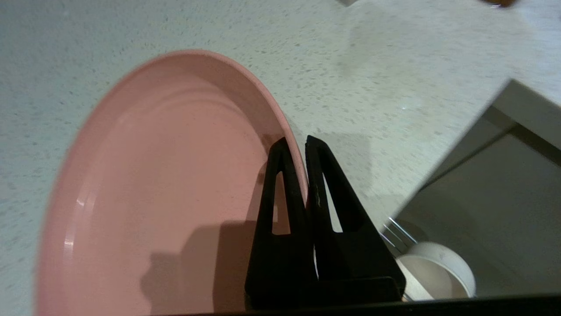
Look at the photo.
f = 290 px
(1) Is distance camera to the surface at (60,155) smaller than 10 centimeters? Yes or no?
Solution: No.
(2) How far into the scene is the surface at (25,229), counting from the camera?
Solution: Roughly 21 centimeters from the viewpoint.
(3) Check: the surface at (30,155) nearer than 10 centimeters to camera? Yes or no?
Solution: No.
(4) What depth does the camera see the surface at (76,60) at?
Solution: Roughly 28 centimeters from the viewpoint.
(5) camera to the surface at (22,75) longer than camera to the surface at (29,231)? Yes or no?
Solution: Yes.
